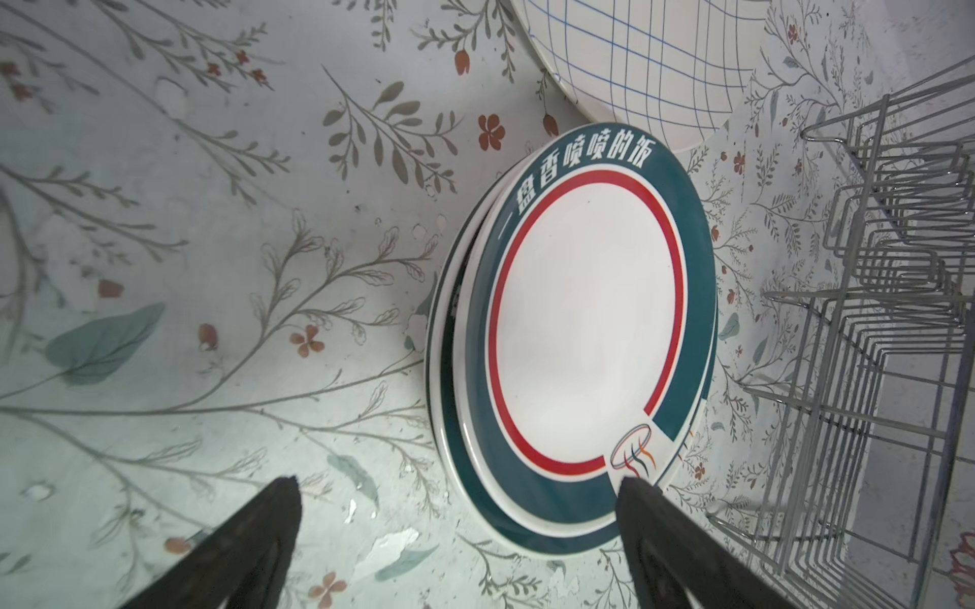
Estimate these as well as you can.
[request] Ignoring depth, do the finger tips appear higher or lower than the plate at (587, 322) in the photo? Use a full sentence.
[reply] The finger tips are lower in the photo.
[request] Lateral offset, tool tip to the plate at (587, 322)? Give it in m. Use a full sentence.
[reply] With respect to the gripper tips, the lateral displacement of the plate at (587, 322) is 0.068 meters right.
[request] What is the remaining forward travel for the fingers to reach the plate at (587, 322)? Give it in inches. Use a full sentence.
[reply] Only counting the approach direction, the plate at (587, 322) is forward of the fingertip plane by 4.0 inches.
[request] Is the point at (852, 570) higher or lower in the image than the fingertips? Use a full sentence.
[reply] In the image, the point at (852, 570) appears lower than the fingertips.
